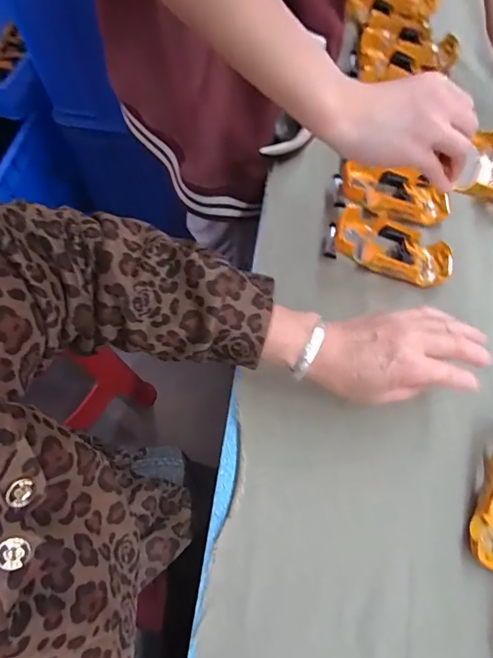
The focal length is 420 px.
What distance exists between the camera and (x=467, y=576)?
29.3cm

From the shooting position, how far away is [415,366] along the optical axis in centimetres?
30.1

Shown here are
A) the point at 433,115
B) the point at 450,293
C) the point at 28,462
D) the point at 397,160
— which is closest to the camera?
the point at 28,462

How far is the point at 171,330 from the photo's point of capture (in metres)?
0.33

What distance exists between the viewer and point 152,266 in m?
0.32

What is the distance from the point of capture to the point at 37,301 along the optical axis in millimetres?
272

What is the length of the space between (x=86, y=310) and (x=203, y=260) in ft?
0.29

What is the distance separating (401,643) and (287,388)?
0.23 metres

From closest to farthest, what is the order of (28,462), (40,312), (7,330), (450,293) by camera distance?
(28,462) → (7,330) → (40,312) → (450,293)

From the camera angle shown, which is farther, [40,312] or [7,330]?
[40,312]

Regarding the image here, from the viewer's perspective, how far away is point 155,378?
1.17 meters

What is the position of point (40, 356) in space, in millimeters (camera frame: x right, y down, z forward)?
(-130, 22, 282)

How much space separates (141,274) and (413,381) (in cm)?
21.5

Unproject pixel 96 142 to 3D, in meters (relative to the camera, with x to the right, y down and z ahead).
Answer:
(-0.370, -0.453, 1.214)

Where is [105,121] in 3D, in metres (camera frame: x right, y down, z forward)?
(-0.328, -0.480, 1.160)

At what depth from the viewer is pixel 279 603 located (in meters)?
0.29

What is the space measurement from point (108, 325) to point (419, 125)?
0.27 m

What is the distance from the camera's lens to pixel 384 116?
30.8 centimetres

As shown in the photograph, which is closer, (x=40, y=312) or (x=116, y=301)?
(x=40, y=312)

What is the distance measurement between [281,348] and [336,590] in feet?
0.65

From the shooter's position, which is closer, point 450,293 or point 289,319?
point 289,319

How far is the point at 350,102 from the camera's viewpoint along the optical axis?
0.32 m

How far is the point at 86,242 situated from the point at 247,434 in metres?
0.19
